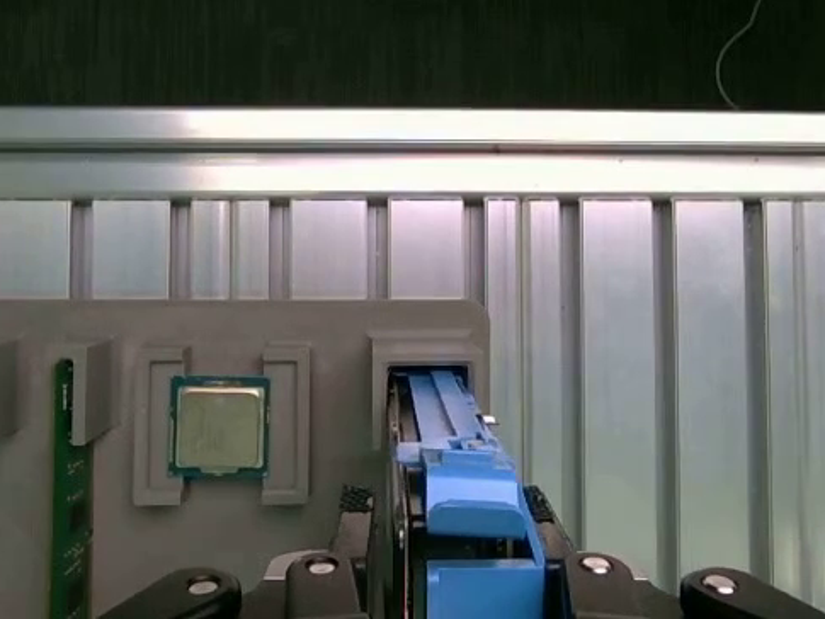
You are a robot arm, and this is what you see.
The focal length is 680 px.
Grasp planning: width of the processor chip? Use mm.
36

Which sits further from the lens, the blue carrier or the memory stick?
memory stick

If I drew a straight line from the processor chip at x=216, y=427 to the blue carrier at x=466, y=492, how long would it be? Use mm.
147

